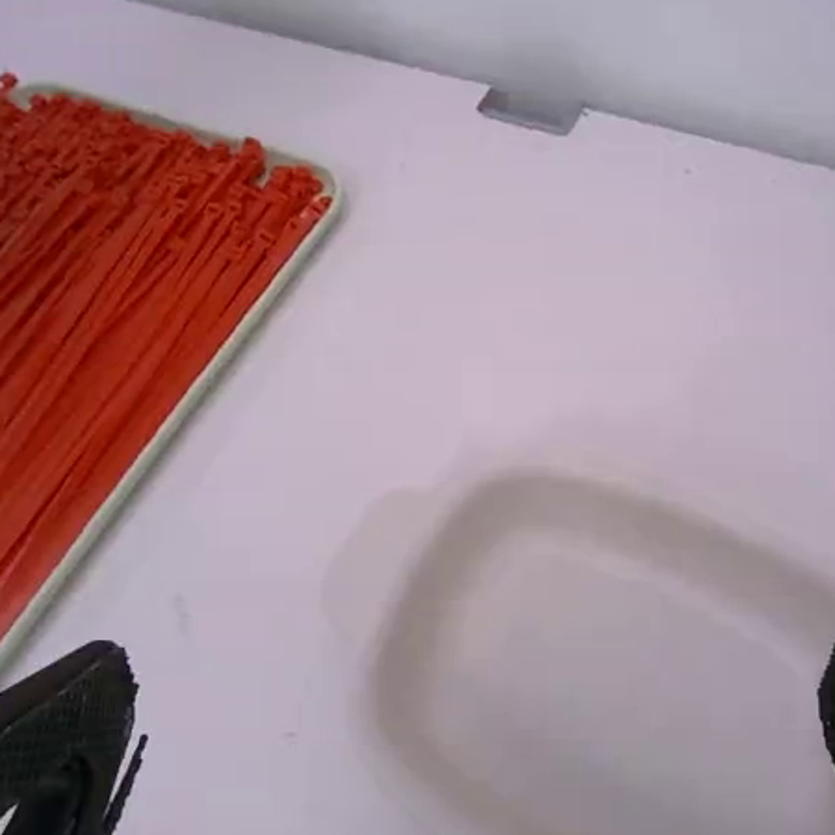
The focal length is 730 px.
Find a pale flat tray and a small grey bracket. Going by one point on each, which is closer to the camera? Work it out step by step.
Pale flat tray: pixel (128, 485), depth ≈ 33.2 cm
Small grey bracket: pixel (529, 110), depth ≈ 47.7 cm
Depths: 33.2 < 47.7
Answer: pale flat tray
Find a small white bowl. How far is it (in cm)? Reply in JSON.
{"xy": [603, 663], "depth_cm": 29.0}
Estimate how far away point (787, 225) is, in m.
0.412
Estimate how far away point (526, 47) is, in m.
0.475
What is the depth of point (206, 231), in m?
0.404
